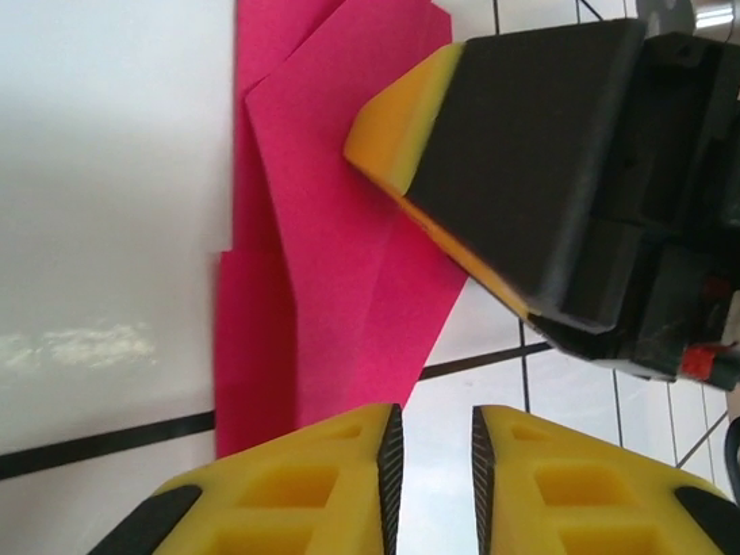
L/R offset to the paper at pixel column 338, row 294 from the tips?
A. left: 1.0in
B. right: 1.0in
A
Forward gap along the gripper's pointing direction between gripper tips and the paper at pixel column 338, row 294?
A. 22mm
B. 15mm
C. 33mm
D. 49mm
D
